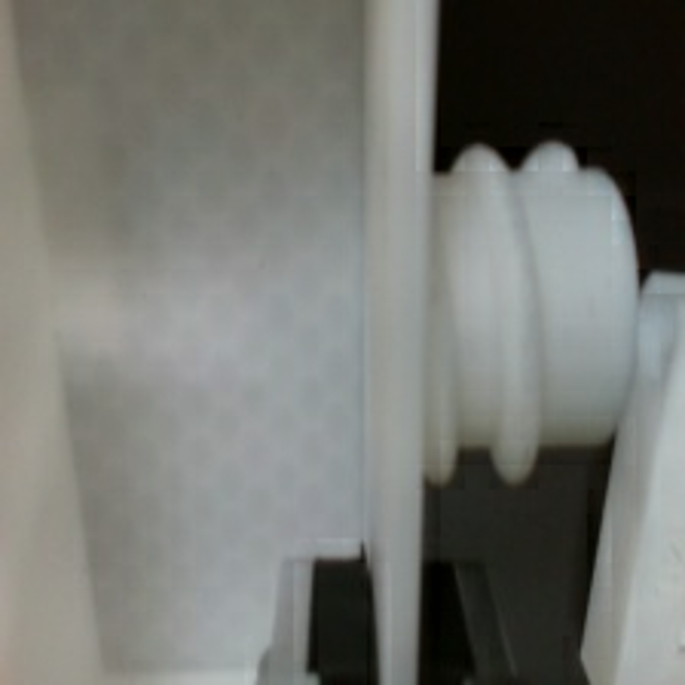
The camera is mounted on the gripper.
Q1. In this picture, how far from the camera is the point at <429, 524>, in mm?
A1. 105

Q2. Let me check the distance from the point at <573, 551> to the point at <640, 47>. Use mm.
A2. 60

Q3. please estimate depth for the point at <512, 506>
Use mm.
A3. 105

